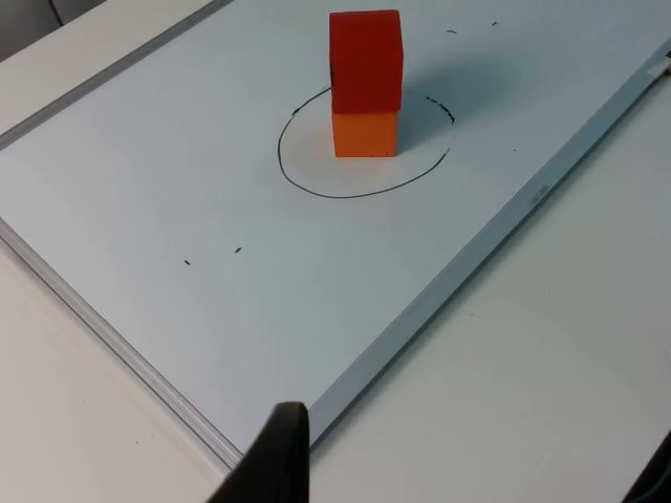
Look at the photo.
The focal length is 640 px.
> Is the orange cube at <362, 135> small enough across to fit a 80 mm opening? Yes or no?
Yes.
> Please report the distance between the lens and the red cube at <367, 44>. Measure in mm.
439 mm.
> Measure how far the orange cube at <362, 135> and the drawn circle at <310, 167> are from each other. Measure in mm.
49 mm.
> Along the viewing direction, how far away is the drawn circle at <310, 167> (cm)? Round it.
51 cm.
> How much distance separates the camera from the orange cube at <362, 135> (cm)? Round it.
49 cm.
